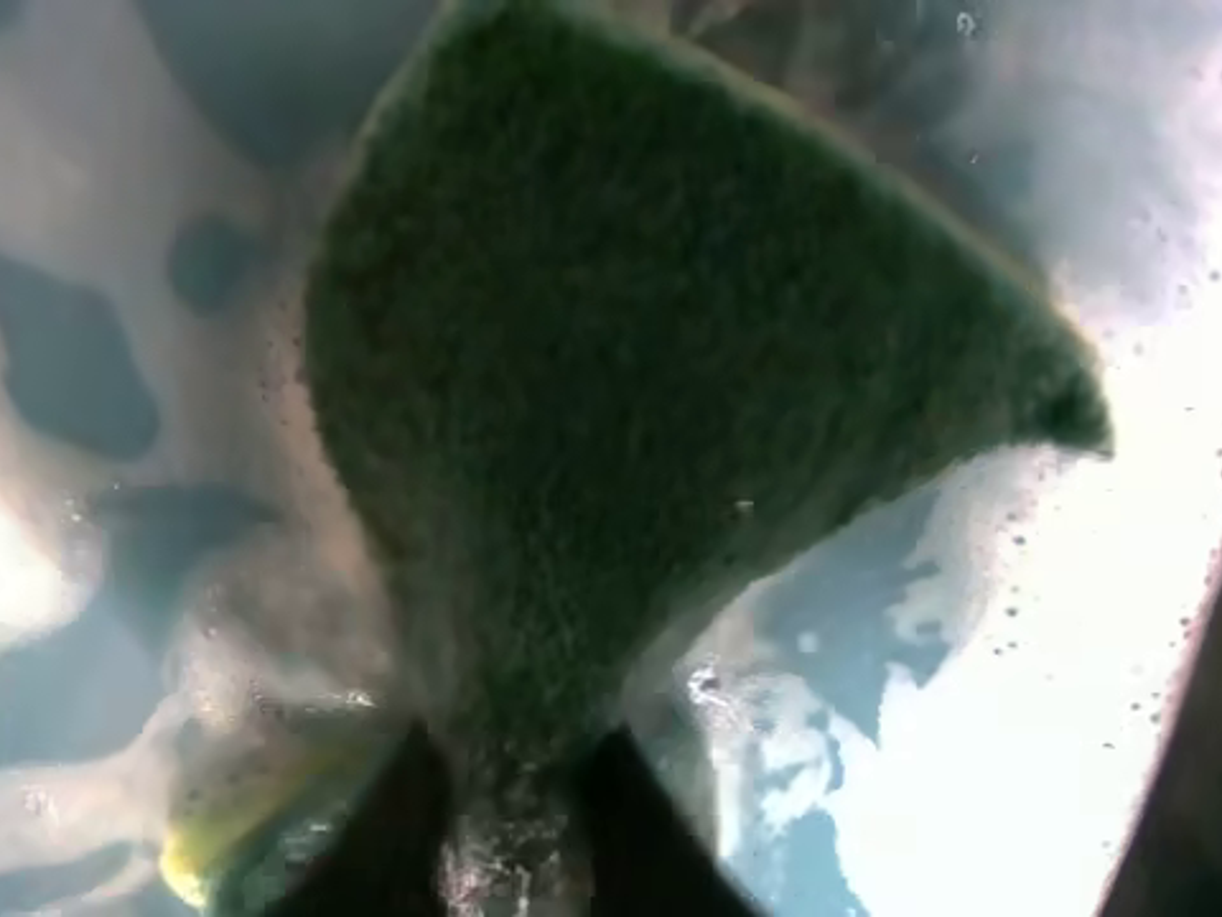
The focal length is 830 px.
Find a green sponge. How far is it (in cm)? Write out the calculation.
Position in the image: (670, 340)
Edge pixels: (355, 506), (873, 167)
Span in pixels = sqrt((873 - 355)^2 + (506 - 167)^2) = 619 px
Actual span: about 5.8 cm
Depth = focal length * actual span / span in pixels = 830 * 5.8 / 619 = 7.8 cm
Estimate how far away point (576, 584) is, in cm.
8.0
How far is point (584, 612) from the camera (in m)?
0.080
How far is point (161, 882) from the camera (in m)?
0.110
